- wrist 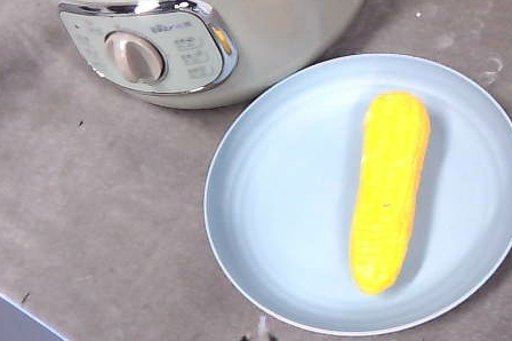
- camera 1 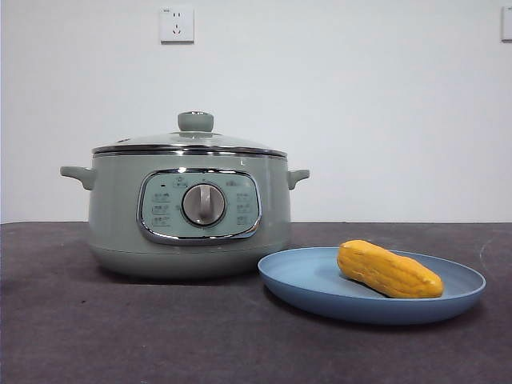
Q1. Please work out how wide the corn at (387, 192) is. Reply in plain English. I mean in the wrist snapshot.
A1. Best guess: 0.03 metres.

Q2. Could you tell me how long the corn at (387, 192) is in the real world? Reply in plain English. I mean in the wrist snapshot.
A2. I make the corn at (387, 192) about 0.13 metres.

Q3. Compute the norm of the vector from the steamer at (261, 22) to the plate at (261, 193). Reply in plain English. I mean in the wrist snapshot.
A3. Approximately 0.11 metres.

